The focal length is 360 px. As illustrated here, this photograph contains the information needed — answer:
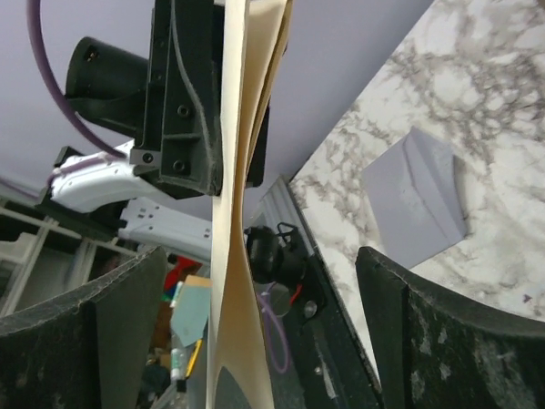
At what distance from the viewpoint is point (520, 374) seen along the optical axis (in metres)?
0.053

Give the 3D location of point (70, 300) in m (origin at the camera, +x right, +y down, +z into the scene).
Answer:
(-0.052, 0.025, 0.092)

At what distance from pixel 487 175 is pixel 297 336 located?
398 mm

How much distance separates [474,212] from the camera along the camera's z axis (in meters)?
0.451

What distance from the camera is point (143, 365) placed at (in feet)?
0.402

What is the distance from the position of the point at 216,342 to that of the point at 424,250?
16.88 inches

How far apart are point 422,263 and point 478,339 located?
0.462m

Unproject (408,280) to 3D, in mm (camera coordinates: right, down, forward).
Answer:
(39, 22, 101)

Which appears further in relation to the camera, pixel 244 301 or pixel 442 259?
pixel 442 259

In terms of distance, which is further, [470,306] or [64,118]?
[64,118]

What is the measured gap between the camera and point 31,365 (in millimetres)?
68

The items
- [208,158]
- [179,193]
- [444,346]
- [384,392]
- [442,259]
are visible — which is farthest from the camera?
[442,259]

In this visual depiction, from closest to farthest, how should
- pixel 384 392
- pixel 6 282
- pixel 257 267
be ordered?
pixel 384 392
pixel 257 267
pixel 6 282

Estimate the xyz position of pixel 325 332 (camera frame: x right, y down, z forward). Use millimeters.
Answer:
(86, 208, 579)

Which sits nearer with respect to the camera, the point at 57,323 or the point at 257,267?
the point at 57,323

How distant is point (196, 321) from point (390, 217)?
630 millimetres

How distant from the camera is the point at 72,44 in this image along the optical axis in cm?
63.6

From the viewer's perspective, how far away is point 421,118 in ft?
1.927

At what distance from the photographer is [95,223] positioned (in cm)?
48.7

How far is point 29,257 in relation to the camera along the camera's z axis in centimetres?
244.4

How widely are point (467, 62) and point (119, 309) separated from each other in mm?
625

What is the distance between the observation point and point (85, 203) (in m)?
0.454

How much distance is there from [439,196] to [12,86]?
2.513 ft
